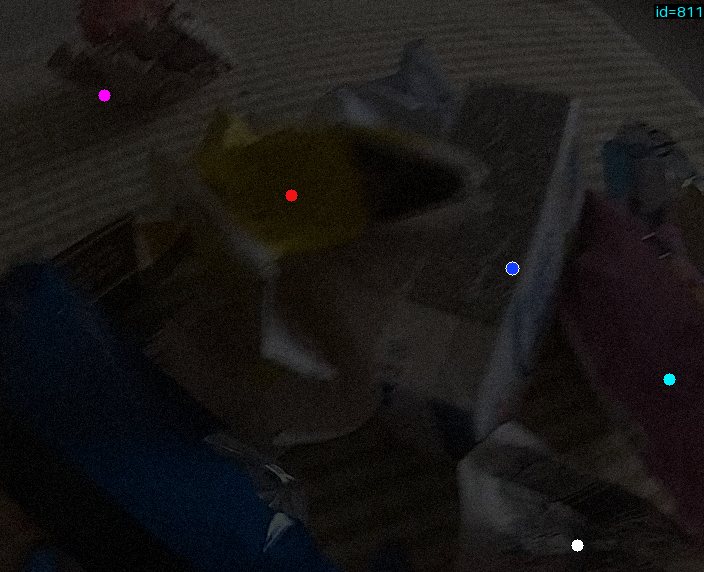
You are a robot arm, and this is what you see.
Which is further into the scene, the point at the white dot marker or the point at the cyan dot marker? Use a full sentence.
Between the point at the white dot marker and the point at the cyan dot marker, the more distant from the lens is the point at the cyan dot marker.

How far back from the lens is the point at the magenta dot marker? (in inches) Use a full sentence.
The z-distance from the camera to the point at the magenta dot marker is 10.6 in.

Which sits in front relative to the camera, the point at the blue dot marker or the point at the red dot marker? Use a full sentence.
Between the point at the blue dot marker and the point at the red dot marker, the one closer to the camera is the point at the red dot marker.

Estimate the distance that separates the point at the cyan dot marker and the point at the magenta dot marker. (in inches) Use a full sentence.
Measured point to point, the point at the cyan dot marker and the point at the magenta dot marker are 11.0 in apart.

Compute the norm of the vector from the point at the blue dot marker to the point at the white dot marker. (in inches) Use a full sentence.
The point at the blue dot marker and the point at the white dot marker are 2.6 in apart.

